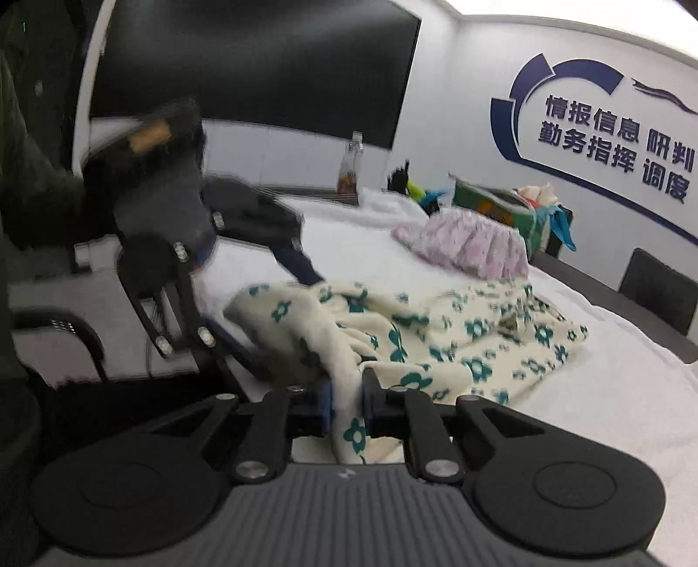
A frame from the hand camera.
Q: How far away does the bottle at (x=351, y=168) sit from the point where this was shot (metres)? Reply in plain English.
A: The estimated depth of the bottle at (x=351, y=168) from the camera is 0.972m.
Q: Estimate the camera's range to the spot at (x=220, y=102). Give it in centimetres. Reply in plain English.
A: The camera is separated from the spot at (x=220, y=102) by 168.3cm.
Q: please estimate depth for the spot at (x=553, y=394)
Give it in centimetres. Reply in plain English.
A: The spot at (x=553, y=394) has a depth from the camera of 26.4cm.
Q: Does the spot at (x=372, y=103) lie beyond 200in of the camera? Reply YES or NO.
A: NO
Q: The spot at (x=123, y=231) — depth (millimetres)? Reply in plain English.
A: Seen from the camera, the spot at (x=123, y=231) lies at a depth of 176mm.
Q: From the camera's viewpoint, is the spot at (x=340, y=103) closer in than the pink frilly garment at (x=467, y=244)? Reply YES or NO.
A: NO
